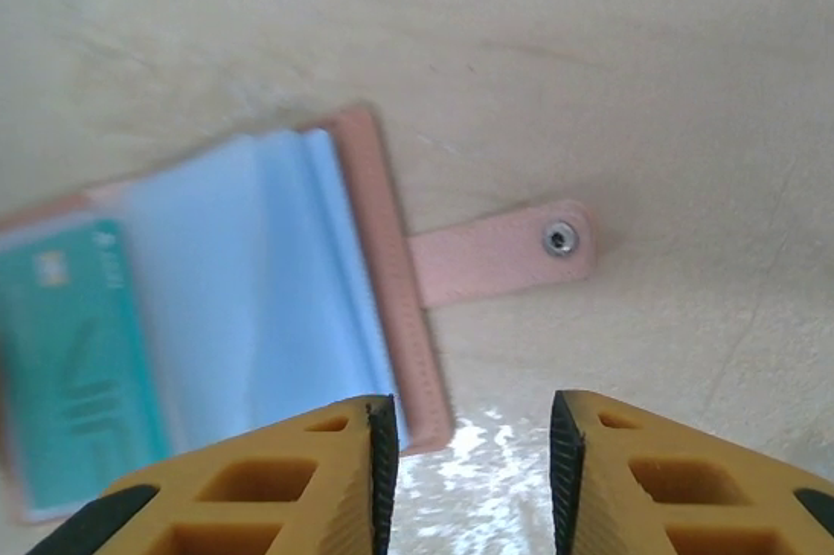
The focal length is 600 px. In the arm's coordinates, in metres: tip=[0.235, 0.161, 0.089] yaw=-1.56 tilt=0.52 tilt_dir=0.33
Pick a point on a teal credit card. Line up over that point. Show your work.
Teal credit card: pixel (83, 420)
Going straight down, the gripper lands at: (525, 326)
Gap right in the image ≈ -0.145 m
Gap up in the image ≈ -0.035 m
Image right, in the arm's axes = (cos(yaw), sin(yaw)) = (cos(-1.56), sin(-1.56)) = (0.011, -1.000)
Image up, in the arm's axes = (-sin(yaw), cos(yaw)) = (1.000, 0.011)
Move = gap right × image right + gap up × image up = -0.145 × (0.011, -1.000) + (-0.035) × (1.000, 0.011) = (-0.037, 0.145) m
New position = tip + move = (0.235, 0.161) + (-0.037, 0.145) = (0.198, 0.306) m
Distance to move = √((-0.037)² + 0.145²) = 0.150 m
Lined up before moving (within 0.02 m)? 0.150 ≥ 0.02, so no
